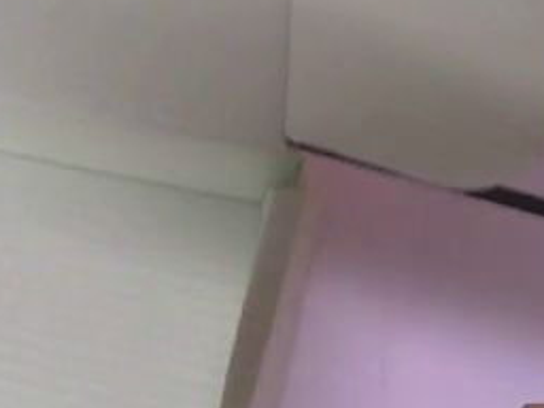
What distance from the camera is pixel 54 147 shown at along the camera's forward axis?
0.570ft

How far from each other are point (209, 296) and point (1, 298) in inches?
1.79

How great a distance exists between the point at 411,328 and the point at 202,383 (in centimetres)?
4.4

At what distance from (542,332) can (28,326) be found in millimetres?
106

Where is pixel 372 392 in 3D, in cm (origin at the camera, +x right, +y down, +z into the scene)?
(2.0, 3.8, 17.4)

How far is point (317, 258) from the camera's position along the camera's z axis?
0.177m

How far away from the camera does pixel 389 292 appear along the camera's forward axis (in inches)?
6.90

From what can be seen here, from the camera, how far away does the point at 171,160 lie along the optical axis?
0.162 m

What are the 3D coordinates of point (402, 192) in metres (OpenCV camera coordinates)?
(0.027, -0.003, 0.177)

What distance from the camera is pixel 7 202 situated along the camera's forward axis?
0.599ft

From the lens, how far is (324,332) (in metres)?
0.175

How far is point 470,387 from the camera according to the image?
0.172 m

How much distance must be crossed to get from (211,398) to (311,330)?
0.025 metres

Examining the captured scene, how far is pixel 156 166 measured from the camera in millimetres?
167

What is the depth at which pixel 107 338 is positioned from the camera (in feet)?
0.584

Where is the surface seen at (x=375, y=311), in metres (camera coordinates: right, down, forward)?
(0.021, 0.022, 0.175)
